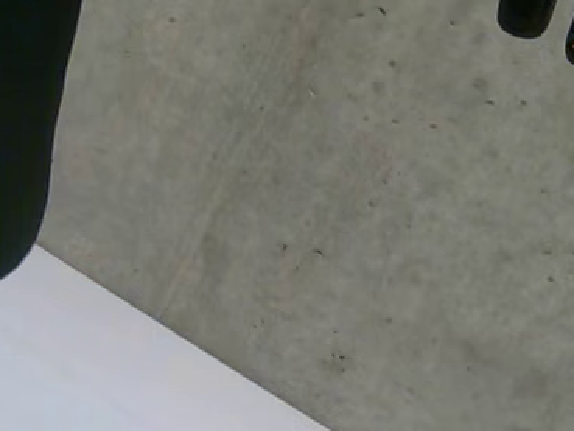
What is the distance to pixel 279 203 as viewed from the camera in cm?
67.6

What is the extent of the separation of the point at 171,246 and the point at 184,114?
0.498 ft

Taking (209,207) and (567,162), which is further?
(209,207)

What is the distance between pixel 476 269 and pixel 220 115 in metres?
0.32

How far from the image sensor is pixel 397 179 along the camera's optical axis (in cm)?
63.5

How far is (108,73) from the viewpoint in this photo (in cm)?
72.8

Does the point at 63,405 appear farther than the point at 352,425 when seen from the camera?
No

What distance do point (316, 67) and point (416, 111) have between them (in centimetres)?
11.7

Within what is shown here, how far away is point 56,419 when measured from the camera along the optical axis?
53.2 cm

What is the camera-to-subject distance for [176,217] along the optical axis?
715 millimetres

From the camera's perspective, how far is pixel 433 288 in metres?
0.63

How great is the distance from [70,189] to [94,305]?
0.15 m

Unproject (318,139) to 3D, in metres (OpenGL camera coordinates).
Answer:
(0.034, 0.082, -0.658)

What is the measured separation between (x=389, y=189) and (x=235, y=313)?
22.4 cm

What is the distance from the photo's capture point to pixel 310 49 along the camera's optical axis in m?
0.65

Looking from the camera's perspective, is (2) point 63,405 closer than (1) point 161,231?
Yes

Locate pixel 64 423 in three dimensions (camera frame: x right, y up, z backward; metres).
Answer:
(-0.185, -0.174, -0.530)

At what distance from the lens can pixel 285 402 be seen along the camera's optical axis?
2.254ft

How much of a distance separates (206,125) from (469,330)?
0.36 m

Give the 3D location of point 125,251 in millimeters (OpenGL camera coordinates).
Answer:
(-189, -42, -739)

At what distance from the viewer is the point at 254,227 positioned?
68.8 cm
